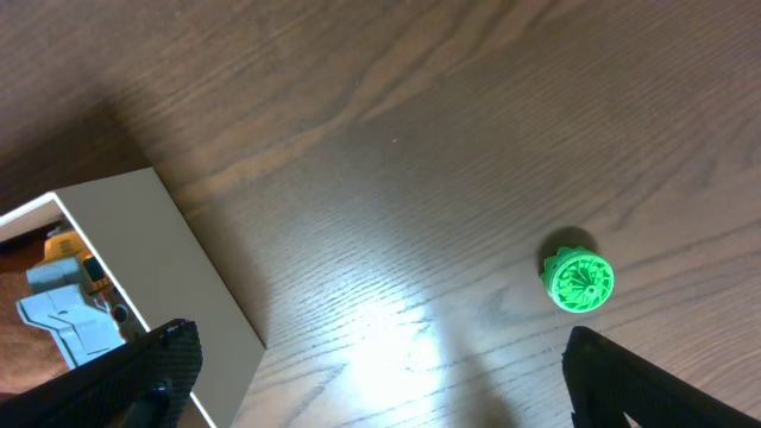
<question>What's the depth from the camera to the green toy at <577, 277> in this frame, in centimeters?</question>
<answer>30.9 centimeters</answer>
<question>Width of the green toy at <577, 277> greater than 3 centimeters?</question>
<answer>Yes</answer>
